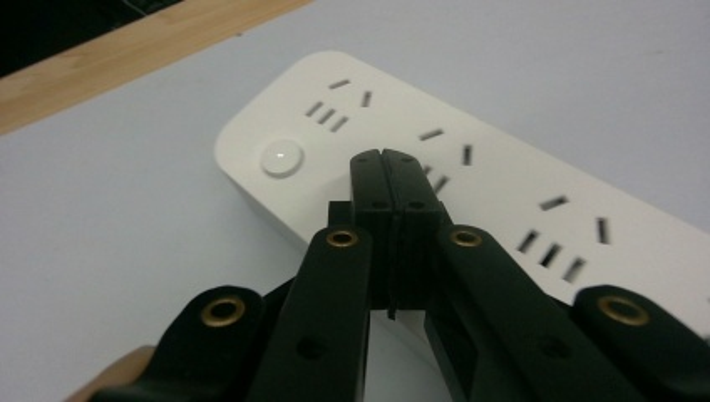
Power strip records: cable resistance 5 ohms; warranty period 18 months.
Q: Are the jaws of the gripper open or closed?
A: Closed
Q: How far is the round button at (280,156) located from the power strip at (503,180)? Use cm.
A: 7.5
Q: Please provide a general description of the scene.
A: A black gripper with brass-coloured rings is positioned above a white power strip that has several sockets and a round button. The power strip rests on a pale surface, with a strip of light wood visible in the upper left corner.
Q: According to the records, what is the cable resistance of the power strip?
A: 5 ohms
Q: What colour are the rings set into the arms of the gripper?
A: Gold or brass
